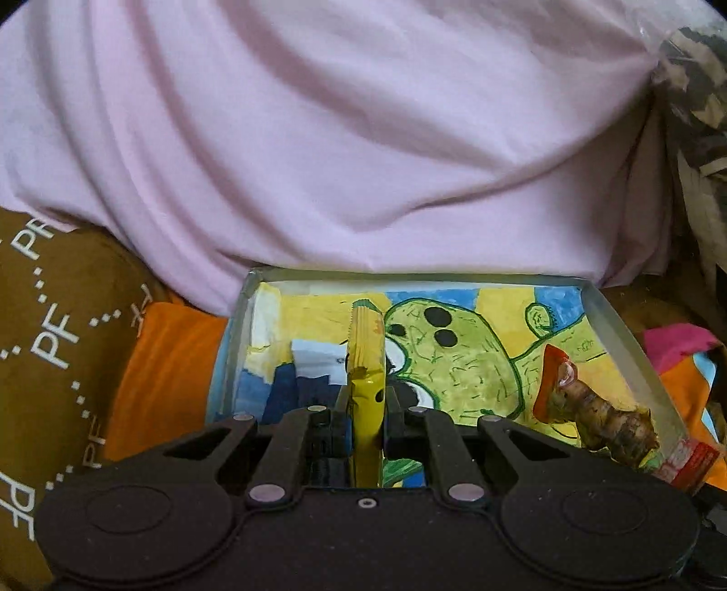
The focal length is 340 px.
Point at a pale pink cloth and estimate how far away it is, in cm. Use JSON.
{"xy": [341, 137], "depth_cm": 22.7}
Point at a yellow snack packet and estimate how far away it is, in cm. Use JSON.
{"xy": [366, 359], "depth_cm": 11.4}
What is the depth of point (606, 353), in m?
0.282
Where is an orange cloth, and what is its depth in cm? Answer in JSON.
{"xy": [155, 378], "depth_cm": 19.4}
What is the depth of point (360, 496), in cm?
6.0
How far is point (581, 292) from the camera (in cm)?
32.4
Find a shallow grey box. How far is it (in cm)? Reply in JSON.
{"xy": [623, 332], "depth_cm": 26.9}
